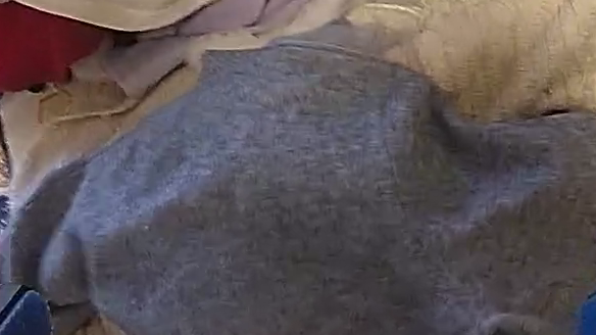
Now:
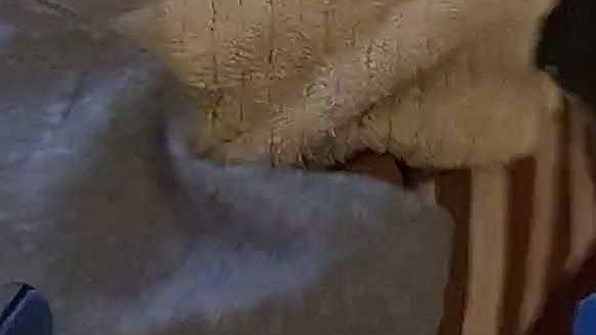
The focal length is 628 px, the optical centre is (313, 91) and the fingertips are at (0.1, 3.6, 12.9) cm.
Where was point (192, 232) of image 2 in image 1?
[475, 171]
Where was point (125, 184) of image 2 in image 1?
[429, 150]
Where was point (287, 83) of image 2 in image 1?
[498, 78]
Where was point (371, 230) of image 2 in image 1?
[584, 140]
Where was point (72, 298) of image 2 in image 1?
[422, 219]
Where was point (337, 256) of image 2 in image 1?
[569, 158]
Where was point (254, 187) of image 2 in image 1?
[511, 130]
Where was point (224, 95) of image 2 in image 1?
[460, 94]
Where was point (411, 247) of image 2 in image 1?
out of view
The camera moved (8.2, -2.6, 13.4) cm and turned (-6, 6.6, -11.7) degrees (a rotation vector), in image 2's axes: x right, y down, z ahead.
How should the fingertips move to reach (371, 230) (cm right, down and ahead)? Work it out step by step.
In image 1: (584, 140)
Lens distortion: too large to triangulate
Depth by eye ≈ 19.1 cm
Right of the camera = (x - centre x) × depth / focal length = (371 - 313) × 19.1 / 628 = 1.8 cm
Down from the camera = (y - centre y) × depth / focal length = (230 - 91) × 19.1 / 628 = 4.2 cm
From the fingertips = (right, down, depth) - fingertips = (1.8, 4.2, 19.1) - (0.1, 3.6, 12.9) = (1.7, 0.6, 6.2) cm
Between the fingers? no
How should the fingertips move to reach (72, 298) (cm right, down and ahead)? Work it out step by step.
In image 1: (422, 219)
Lens distortion: too large to triangulate
Depth by eye ≈ 17.7 cm
Right of the camera ≈ -7.5 cm
Down from the camera ≈ 6.4 cm
From the fingertips = (right, down, depth) - fingertips = (-7.5, 6.4, 17.7) - (0.1, 3.6, 12.9) = (-7.6, 2.8, 4.8) cm
Between the fingers? no
